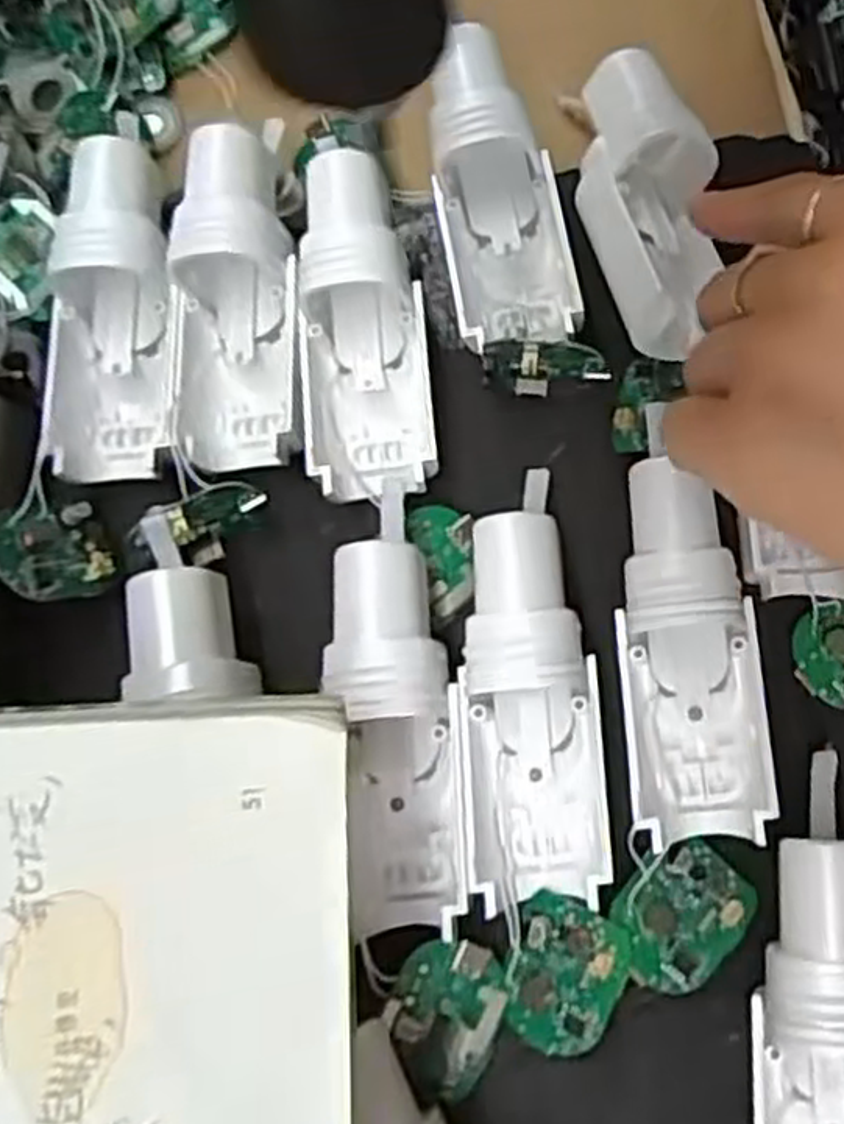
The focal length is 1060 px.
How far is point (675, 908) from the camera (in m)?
0.26
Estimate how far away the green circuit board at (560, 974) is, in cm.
25.3
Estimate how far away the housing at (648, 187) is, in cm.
29.1
